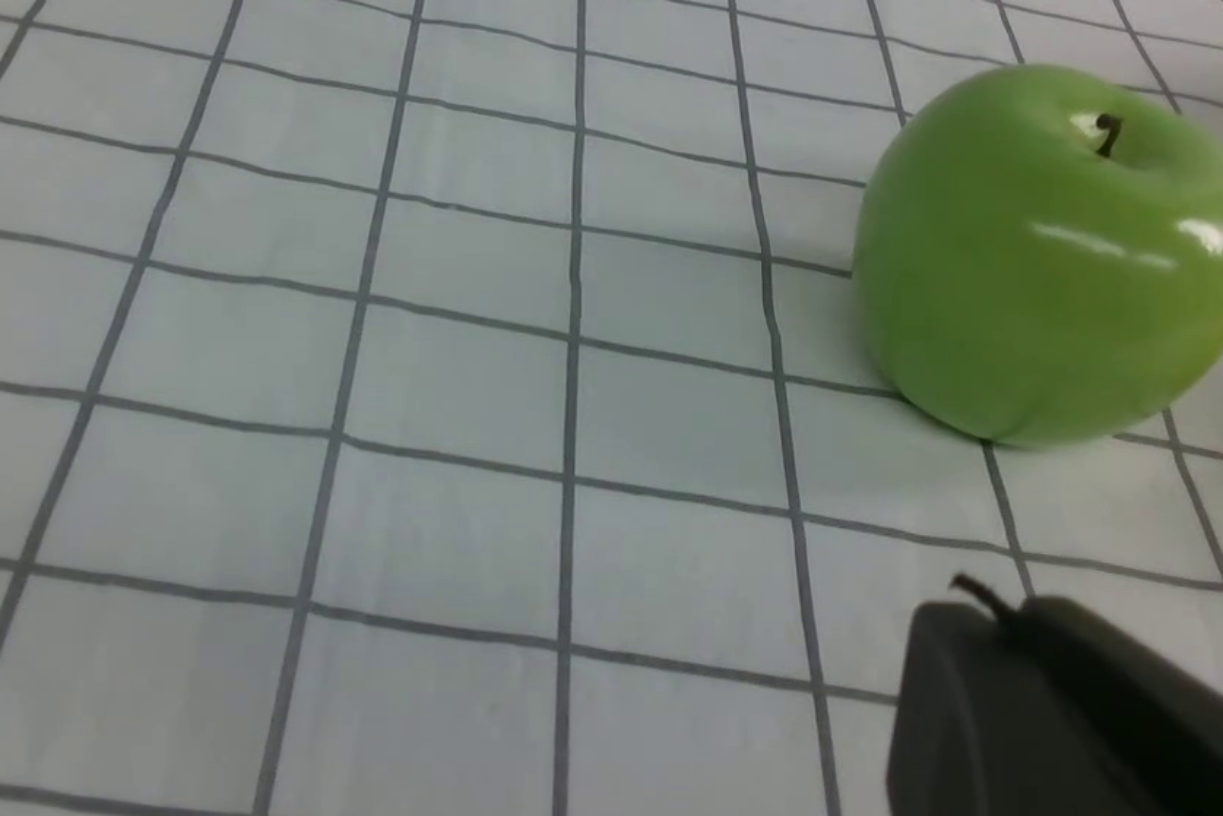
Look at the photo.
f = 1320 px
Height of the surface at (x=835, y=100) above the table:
0.0 cm
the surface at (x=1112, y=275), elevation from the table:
5.5 cm
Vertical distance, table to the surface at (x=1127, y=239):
6.1 cm
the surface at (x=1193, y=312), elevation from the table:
5.1 cm
